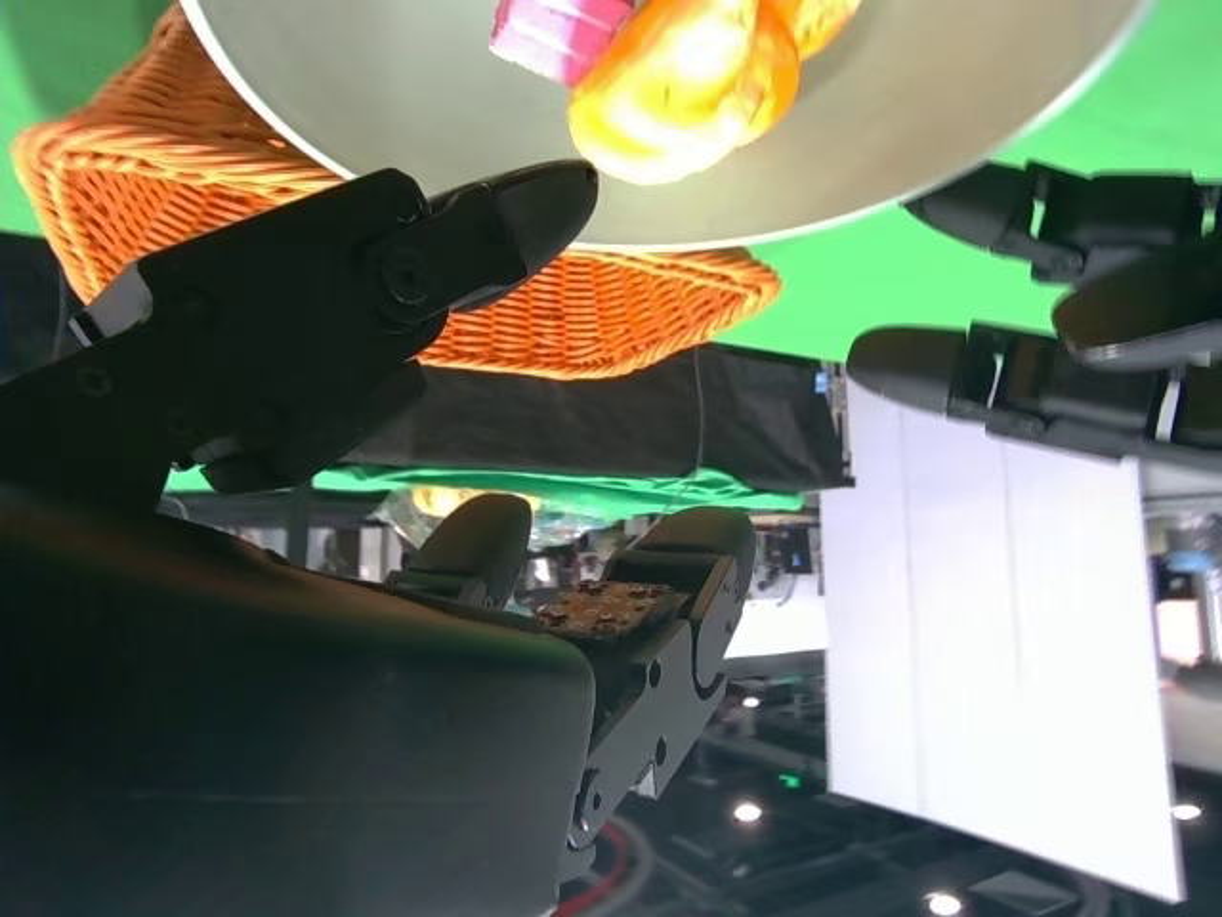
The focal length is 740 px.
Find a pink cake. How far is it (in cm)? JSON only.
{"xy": [556, 29], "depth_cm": 18.7}
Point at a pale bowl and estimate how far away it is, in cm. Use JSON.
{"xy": [955, 115], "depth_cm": 20.9}
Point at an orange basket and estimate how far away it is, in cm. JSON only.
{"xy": [575, 316], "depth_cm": 47.3}
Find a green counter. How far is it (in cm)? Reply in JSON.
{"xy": [860, 268], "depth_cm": 53.1}
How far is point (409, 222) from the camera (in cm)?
8.1
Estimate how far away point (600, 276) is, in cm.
46.0
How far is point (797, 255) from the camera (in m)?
0.503
